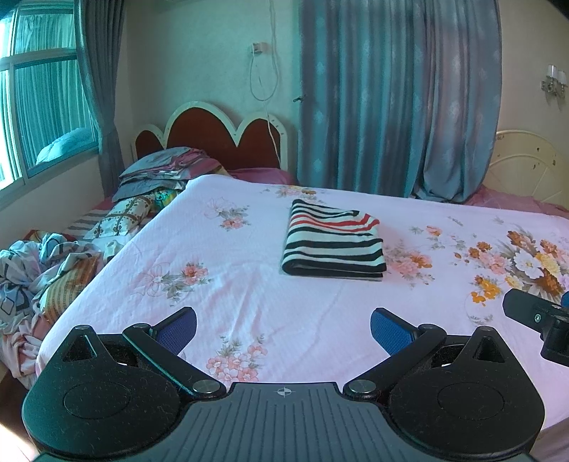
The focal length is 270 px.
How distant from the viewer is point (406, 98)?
4.932 feet

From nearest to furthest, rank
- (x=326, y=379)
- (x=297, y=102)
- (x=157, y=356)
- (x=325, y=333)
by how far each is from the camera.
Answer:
(x=157, y=356) → (x=326, y=379) → (x=325, y=333) → (x=297, y=102)

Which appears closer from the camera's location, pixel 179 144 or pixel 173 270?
pixel 173 270

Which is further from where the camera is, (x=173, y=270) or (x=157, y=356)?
(x=173, y=270)

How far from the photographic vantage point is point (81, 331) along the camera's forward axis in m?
0.076

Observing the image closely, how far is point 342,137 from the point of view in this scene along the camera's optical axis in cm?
171.4

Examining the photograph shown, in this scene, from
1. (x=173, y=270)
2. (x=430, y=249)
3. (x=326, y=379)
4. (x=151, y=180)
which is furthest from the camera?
(x=151, y=180)

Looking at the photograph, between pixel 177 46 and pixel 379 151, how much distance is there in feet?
5.939

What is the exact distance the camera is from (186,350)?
15.36 inches

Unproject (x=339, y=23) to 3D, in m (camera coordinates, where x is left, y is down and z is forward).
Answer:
(-0.366, -1.503, 1.295)

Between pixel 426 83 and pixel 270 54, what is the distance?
3.655ft

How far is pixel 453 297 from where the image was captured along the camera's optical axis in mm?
480

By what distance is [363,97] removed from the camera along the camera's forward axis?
1535 millimetres

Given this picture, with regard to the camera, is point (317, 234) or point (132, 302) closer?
point (132, 302)

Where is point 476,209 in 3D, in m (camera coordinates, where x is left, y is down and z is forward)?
(-0.735, -0.141, 0.824)

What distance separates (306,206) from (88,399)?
73.5cm

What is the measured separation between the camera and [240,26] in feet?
4.762

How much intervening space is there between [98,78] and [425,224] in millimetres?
2286

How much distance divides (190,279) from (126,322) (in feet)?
0.555

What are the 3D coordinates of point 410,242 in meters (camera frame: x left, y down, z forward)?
(-0.333, -0.011, 0.653)

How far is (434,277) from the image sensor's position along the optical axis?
53.8 cm

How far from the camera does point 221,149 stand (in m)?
1.940

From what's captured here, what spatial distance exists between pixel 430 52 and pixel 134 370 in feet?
6.819
